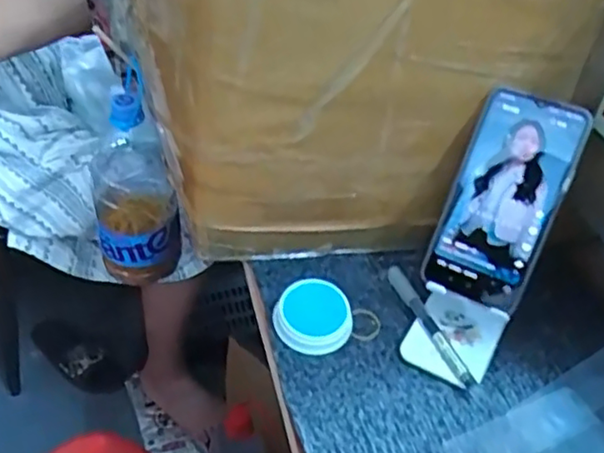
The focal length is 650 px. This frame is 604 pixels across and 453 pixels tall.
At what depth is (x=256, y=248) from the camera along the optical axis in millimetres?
582

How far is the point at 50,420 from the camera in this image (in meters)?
1.232

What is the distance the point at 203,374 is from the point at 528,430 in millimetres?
946

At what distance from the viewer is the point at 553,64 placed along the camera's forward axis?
0.487 m

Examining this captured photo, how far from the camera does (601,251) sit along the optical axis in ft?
2.197

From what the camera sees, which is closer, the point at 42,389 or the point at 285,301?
the point at 285,301

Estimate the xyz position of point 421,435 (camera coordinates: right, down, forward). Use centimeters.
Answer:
(8.7, 15.2, 47.5)

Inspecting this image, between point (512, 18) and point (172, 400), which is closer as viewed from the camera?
point (512, 18)

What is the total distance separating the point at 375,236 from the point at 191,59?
0.226 m

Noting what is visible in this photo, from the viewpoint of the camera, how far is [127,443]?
103.5 centimetres

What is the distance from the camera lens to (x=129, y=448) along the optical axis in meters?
1.036

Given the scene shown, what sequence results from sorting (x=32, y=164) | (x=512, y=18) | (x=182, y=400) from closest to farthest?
(x=512, y=18)
(x=32, y=164)
(x=182, y=400)

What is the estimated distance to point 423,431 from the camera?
477 millimetres

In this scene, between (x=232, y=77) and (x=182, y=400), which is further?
(x=182, y=400)

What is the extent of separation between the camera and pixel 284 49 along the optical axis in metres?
0.470

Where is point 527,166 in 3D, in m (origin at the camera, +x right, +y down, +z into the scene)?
(0.169, -0.045, 0.491)

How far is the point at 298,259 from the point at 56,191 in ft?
1.652

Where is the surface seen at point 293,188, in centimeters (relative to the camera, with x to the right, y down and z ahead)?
(-0.7, -3.1, 53.4)

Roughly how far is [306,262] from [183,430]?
2.320 feet

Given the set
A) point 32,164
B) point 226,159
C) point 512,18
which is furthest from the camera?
point 32,164

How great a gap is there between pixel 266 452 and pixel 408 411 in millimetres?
516

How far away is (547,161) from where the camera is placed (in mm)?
486

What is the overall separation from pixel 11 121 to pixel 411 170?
2.112 feet
